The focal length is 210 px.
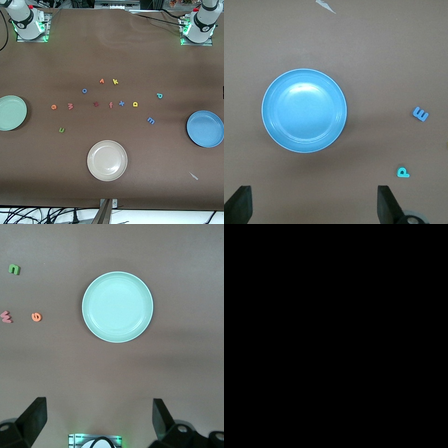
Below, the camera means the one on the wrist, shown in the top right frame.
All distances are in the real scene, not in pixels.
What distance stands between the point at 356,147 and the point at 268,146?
217 millimetres

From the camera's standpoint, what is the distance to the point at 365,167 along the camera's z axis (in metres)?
0.545

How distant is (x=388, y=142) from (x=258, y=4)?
1.486 feet

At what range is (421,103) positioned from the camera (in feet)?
1.750

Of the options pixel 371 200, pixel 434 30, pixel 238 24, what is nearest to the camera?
pixel 238 24

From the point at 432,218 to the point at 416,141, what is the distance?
217mm

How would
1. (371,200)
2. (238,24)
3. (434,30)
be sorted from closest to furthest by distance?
(238,24)
(434,30)
(371,200)

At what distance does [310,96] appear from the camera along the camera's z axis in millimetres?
507

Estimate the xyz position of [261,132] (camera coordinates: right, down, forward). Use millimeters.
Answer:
(-182, 51, 516)

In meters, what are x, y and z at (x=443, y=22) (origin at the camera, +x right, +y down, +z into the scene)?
(0.257, -0.213, 0.511)

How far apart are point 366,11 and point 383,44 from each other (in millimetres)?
87

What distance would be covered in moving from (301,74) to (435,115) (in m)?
0.346

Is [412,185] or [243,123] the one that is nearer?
[243,123]

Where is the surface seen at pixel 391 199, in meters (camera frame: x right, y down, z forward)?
(0.033, 0.052, 0.130)

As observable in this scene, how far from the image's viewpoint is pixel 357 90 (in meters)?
0.519

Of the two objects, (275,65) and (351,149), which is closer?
(275,65)

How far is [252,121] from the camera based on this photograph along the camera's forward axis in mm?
511

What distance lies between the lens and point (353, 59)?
0.508m

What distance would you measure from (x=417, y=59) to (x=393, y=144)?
21.7 centimetres

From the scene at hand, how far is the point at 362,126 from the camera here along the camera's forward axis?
0.531m

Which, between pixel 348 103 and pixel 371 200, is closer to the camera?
pixel 348 103

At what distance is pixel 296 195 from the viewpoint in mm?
542

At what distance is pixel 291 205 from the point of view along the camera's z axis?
21.45 inches
